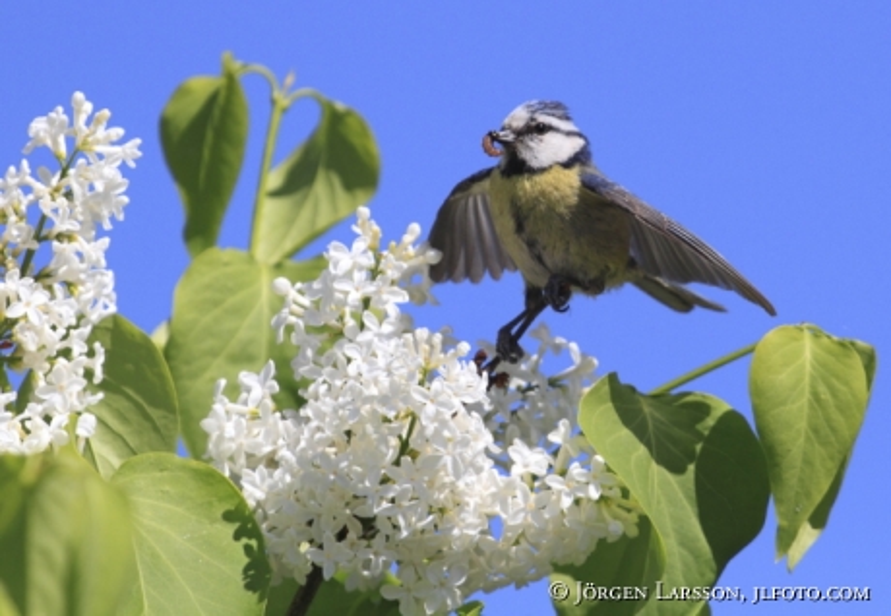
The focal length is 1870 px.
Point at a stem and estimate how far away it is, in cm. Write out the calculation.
Location: (268, 163)
Endpoints: (252, 252), (281, 92)
Size in the image = sqrt((281 - 252)**2 + (252 - 92)**2) = 163 px
Physical size ~ 5.1 cm
Depth = focal length * physical size / size in the image = 1870 * 5.1 / 163 = 58.5 cm
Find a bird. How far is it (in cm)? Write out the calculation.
Location: (568, 229)
Endpoints: (452, 190), (773, 310)
Size in the image = sqrt((773 - 452)**2 + (310 - 190)**2) = 343 px
Physical size ~ 11.2 cm
Depth = focal length * physical size / size in the image = 1870 * 11.2 / 343 = 61.1 cm
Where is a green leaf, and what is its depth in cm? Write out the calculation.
Location: (808, 423)
Endpoints: (793, 566), (814, 328)
Size in the image = sqrt((814 - 793)**2 + (566 - 328)**2) = 239 px
Physical size ~ 5.9 cm
Depth = focal length * physical size / size in the image = 1870 * 5.9 / 239 = 46.2 cm
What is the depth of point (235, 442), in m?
0.46
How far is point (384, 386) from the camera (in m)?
0.43
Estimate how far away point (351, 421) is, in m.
0.44
